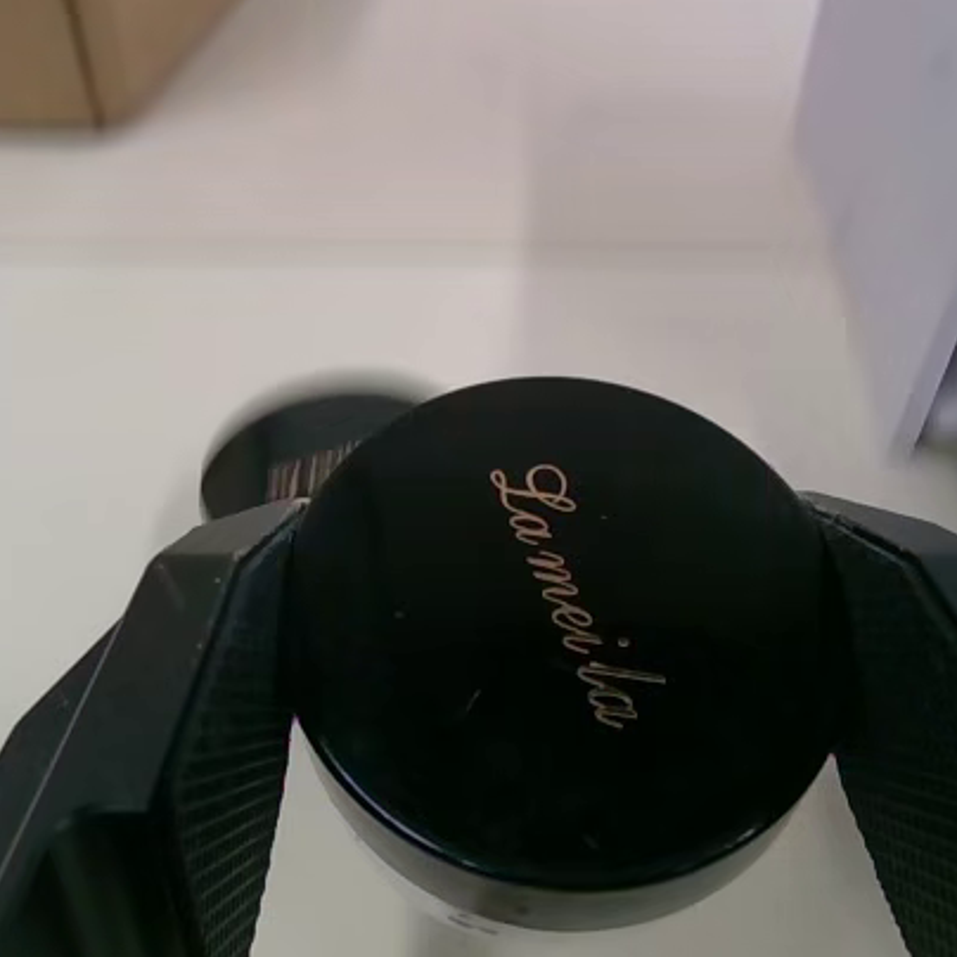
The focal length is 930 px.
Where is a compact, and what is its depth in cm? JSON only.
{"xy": [569, 631], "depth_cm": 7.8}
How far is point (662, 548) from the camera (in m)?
0.083
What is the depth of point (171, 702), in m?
0.061
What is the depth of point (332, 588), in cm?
8.1
